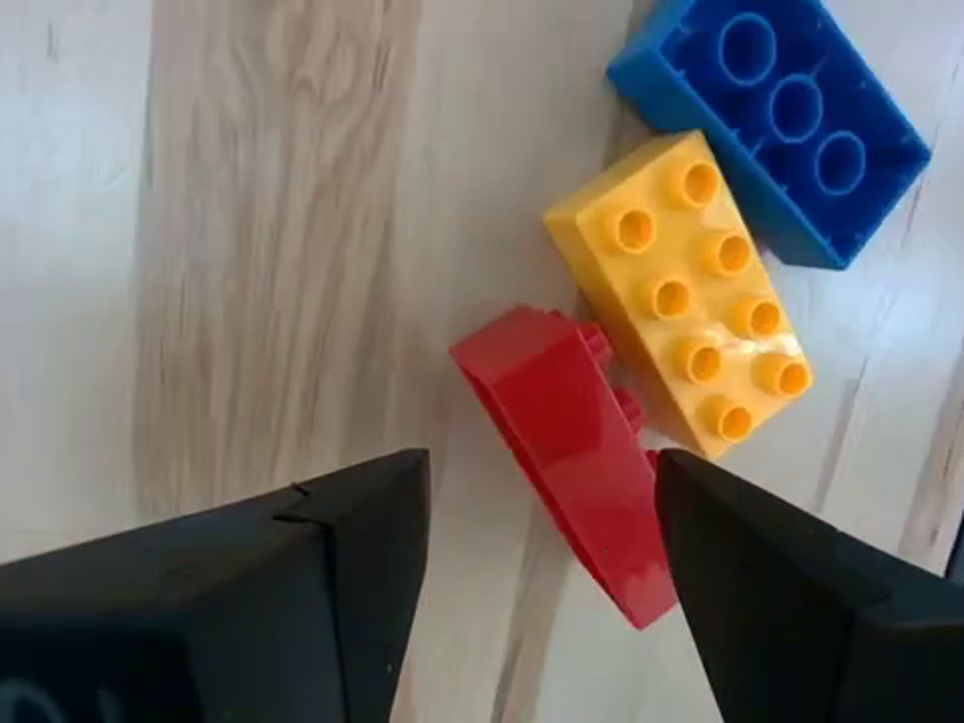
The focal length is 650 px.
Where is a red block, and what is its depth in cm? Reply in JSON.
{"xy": [565, 452], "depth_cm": 12.1}
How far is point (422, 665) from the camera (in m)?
0.154
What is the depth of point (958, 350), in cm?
17.9
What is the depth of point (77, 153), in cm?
11.1
